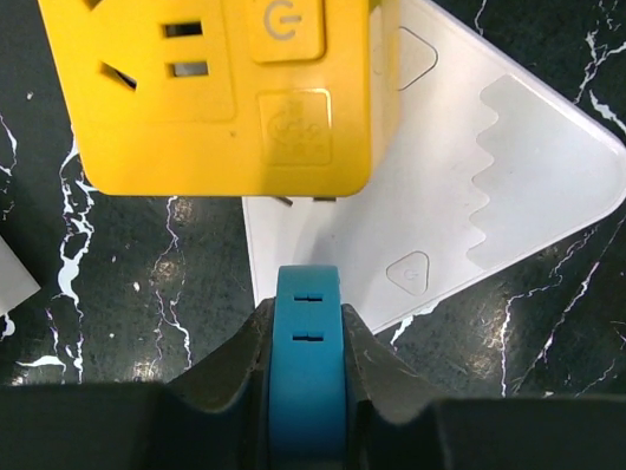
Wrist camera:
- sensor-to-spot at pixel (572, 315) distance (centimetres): 19
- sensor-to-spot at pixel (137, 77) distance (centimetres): 9
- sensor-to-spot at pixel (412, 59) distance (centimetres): 16
